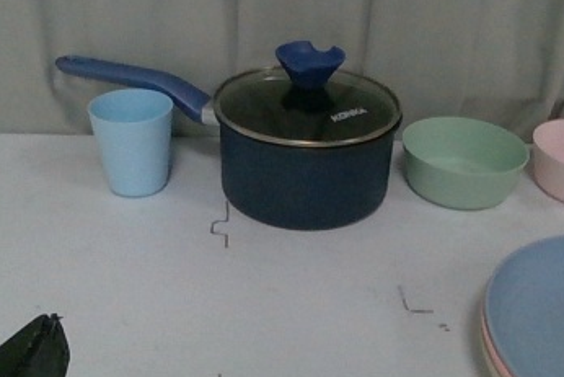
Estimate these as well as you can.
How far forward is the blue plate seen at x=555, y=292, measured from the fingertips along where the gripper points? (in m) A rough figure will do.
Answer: 0.30
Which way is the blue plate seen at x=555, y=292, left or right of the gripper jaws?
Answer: right
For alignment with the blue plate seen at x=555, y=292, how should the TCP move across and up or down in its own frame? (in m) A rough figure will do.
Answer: 0.21 right and 0.24 down
